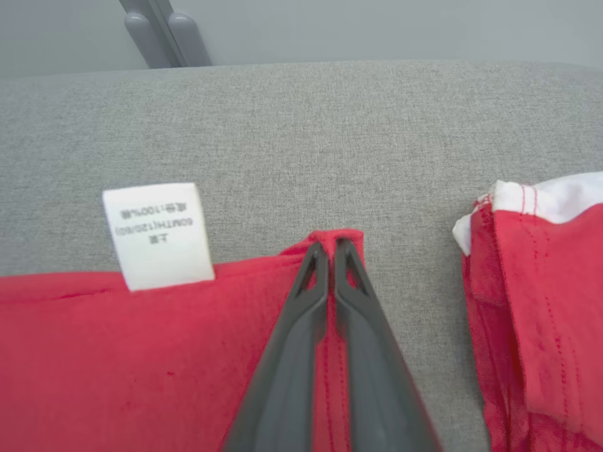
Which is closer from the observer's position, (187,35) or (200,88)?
(200,88)

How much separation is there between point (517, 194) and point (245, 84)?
18.6cm

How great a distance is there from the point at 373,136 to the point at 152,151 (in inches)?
5.48

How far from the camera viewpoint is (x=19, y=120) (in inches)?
8.57

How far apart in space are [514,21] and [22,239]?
0.623m

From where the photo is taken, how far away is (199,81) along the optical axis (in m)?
0.226

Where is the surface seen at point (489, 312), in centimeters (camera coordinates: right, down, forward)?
(8.2, 3.8, 12.9)

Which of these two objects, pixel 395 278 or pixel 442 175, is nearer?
pixel 395 278

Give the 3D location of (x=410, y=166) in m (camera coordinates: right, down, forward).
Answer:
(0.067, -0.037, 0.185)

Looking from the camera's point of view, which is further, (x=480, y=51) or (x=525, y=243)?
(x=480, y=51)

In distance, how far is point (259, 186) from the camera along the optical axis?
0.599ft

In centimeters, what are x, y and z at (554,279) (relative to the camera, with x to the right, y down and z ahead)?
(9.4, 2.0, 10.8)

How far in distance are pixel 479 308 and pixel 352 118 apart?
13.6cm

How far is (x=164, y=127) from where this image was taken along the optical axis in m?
0.206

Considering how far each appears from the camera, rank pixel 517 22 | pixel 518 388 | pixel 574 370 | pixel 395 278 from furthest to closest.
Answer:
pixel 517 22 → pixel 395 278 → pixel 518 388 → pixel 574 370

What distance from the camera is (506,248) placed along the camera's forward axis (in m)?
0.113

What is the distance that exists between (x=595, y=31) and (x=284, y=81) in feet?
1.817

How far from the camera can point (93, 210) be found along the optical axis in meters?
0.180

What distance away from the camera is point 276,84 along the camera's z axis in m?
0.221

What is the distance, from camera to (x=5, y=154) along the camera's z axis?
0.665 feet

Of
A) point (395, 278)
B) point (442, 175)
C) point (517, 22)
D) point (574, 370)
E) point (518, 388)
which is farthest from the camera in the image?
point (517, 22)

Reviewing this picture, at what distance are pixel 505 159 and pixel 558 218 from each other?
0.083m

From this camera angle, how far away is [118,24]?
1.575ft
